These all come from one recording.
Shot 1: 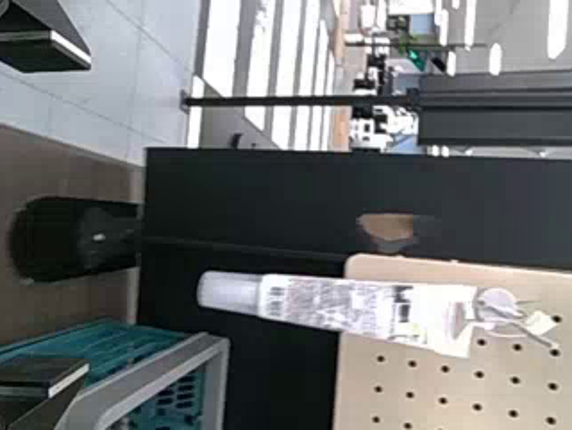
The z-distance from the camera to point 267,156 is 17.5 in.
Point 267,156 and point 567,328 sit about 13.0 in from each other.
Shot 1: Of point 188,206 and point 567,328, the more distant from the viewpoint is point 188,206.
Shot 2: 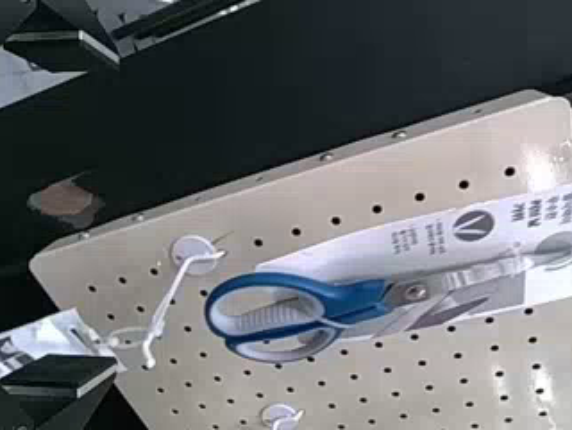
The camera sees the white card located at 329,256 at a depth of 6.8 in.
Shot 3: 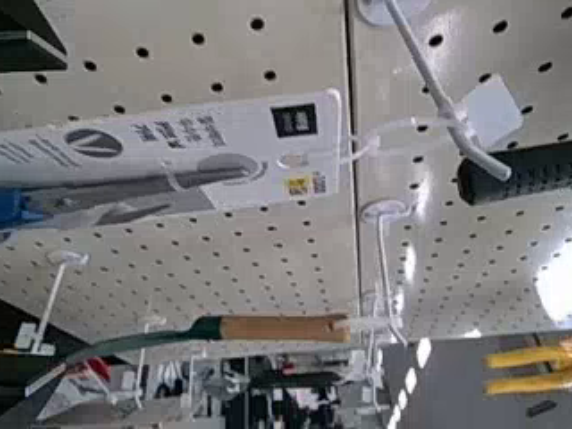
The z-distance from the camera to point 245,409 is 86.1 in.
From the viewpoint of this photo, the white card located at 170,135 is 4.5 in away.
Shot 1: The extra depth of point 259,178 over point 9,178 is 5.1 in.
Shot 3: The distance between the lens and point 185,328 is 20.2 in.
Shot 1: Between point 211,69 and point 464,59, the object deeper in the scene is point 464,59.
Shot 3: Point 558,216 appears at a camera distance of 13.6 in.
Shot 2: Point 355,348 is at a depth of 12.3 in.
